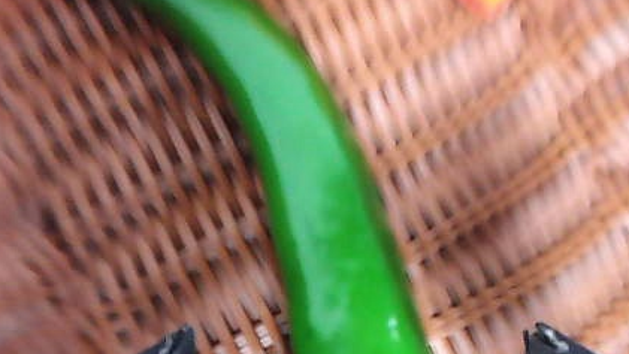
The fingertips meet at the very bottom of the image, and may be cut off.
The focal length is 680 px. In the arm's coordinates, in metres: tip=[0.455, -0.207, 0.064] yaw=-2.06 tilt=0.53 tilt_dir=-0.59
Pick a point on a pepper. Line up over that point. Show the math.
Pepper: at (324, 257)
Spot straight below the gripper: (363, 348)
Offset right in the picture ~ -0.008 m
Offset up in the picture ~ 0.019 m
Picture right, in the arm's axes = (cos(yaw), sin(yaw)) = (cos(-2.06), sin(-2.06)) = (-0.470, -0.883)
Picture up, in the arm's axes = (-sin(yaw), cos(yaw)) = (0.883, -0.470)
Move = offset right * picture right + offset up * picture up = -0.008 * (-0.470, -0.883) + 0.019 * (0.883, -0.470) = (0.021, -0.002) m
Goal = tip + move = (0.455, -0.207) + (0.021, -0.002) = (0.476, -0.209) m
Distance to move = sqrt(0.021**2 + (-0.002)**2) = 0.021 m
Lined up already (within 0.02 m)? 0.021 >= 0.02, so no
